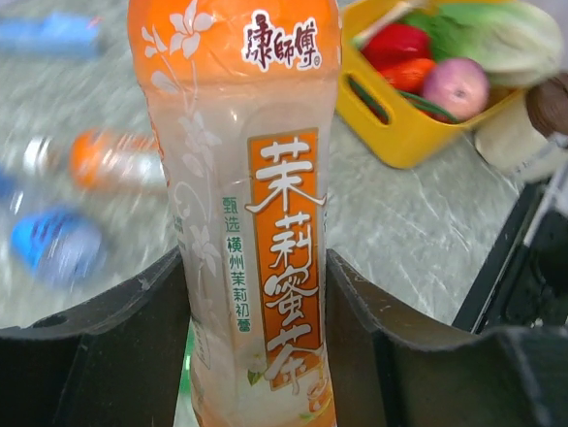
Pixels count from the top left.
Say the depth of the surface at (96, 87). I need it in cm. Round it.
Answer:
48 cm.
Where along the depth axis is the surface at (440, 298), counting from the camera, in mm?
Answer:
455 mm.
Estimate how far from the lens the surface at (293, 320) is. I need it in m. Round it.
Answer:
0.12 m.
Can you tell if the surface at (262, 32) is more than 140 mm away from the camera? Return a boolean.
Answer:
False
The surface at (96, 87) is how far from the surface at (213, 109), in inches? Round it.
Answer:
18 in.
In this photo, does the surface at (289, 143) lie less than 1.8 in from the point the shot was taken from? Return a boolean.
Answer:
False
